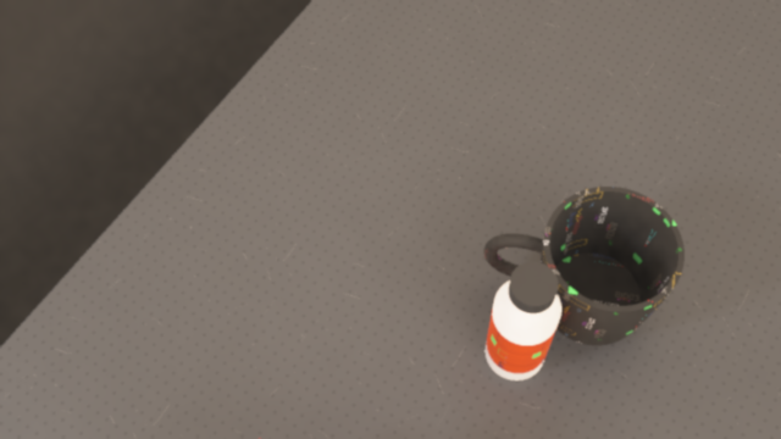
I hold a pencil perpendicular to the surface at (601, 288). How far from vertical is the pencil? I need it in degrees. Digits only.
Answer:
0
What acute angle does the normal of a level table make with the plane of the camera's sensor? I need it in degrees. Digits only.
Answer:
62
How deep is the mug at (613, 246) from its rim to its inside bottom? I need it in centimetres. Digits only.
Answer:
8
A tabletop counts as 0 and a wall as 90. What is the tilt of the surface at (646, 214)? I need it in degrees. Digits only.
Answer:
87
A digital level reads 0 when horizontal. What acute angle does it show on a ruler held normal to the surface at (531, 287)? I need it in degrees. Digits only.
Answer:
90
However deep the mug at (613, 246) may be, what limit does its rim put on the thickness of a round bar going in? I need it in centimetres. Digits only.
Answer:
9
